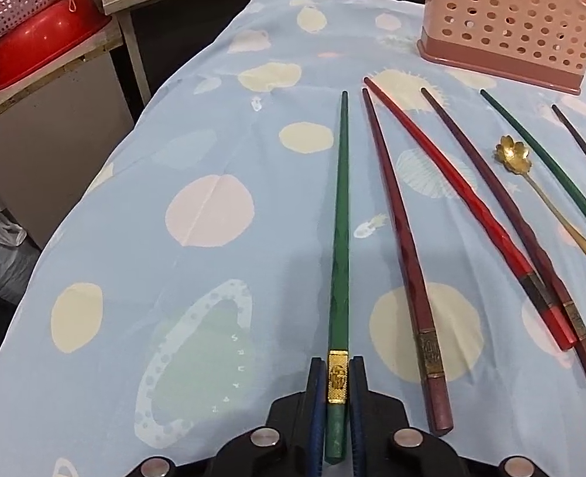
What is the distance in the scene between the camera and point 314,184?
18.8 centimetres

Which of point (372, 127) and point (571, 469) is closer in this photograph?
point (571, 469)

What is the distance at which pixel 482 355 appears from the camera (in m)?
0.121

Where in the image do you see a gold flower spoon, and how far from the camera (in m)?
(549,198), 0.177 m

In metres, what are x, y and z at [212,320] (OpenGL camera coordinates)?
(-0.032, -0.032, -0.138)

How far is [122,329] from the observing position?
0.451 ft

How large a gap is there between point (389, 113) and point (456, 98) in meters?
0.068

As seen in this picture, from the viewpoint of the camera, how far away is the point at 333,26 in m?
0.349

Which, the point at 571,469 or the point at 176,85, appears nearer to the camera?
the point at 571,469

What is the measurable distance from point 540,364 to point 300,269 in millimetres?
111

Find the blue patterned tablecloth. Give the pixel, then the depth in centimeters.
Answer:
(230, 140), 21.7 centimeters

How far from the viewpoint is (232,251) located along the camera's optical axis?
0.160 meters

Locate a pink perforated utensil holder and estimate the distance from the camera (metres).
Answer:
(509, 5), 0.231 metres

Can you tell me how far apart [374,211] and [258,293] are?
2.78 inches

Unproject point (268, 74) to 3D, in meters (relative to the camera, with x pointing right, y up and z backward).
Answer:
(-0.023, 0.134, -0.275)

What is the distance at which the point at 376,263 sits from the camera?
0.505 feet

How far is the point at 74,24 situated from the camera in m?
0.510

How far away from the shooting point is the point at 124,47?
1.681 ft

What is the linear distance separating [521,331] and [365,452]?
9.9cm

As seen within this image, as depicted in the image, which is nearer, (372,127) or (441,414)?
(441,414)
